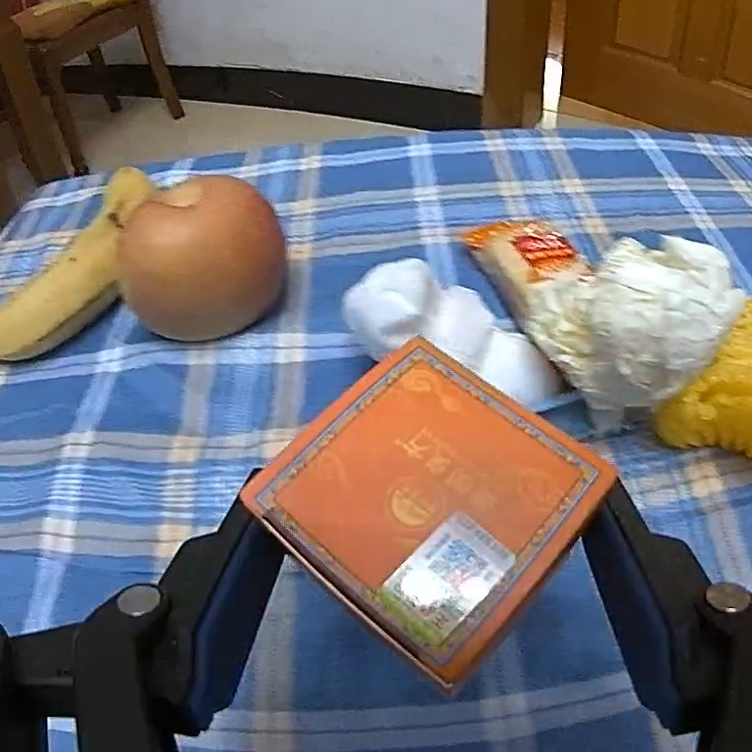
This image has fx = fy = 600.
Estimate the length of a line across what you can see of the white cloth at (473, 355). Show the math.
Real size ≈ 7.9 cm
Opposite edges: (356, 283), (548, 401)
Size in pixels = √((548 - 356)² + (401 - 283)²) = 225 px
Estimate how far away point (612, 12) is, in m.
1.423
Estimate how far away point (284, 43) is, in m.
1.496
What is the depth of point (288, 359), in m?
0.237
